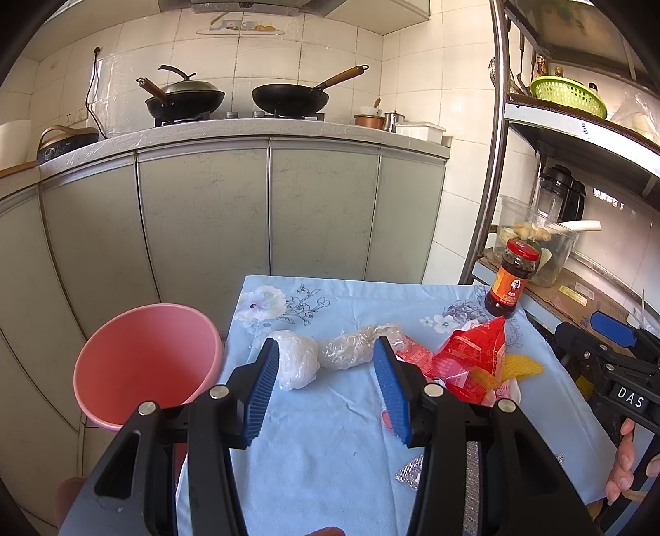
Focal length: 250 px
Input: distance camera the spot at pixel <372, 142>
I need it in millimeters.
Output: Around 757 millimeters.
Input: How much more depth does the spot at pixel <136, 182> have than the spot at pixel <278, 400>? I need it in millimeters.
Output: Around 275 millimeters.
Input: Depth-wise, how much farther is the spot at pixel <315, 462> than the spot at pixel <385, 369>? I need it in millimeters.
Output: Around 82 millimeters.
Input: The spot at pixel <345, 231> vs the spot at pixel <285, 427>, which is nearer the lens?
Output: The spot at pixel <285, 427>.
